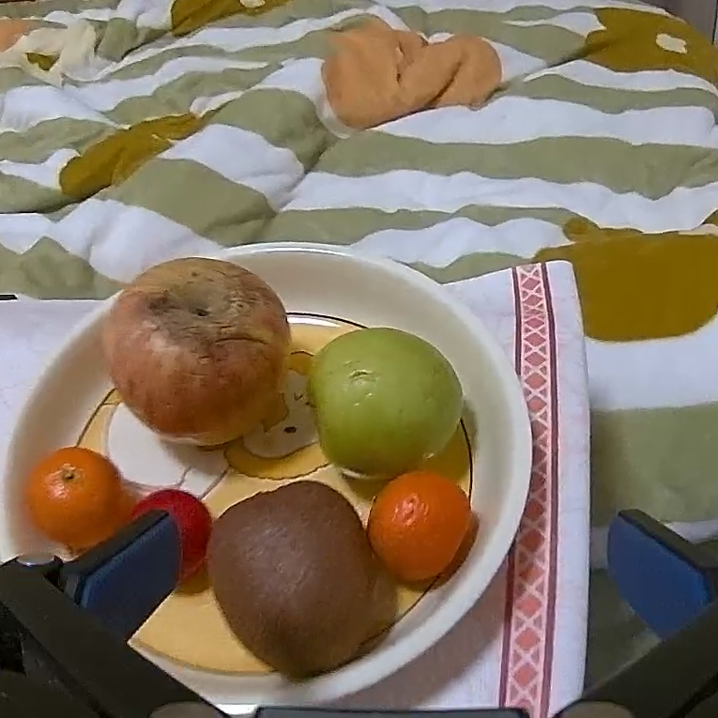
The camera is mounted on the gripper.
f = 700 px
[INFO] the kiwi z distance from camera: 196 millimetres
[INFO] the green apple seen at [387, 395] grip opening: 50 millimetres
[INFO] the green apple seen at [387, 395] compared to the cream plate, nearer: the green apple
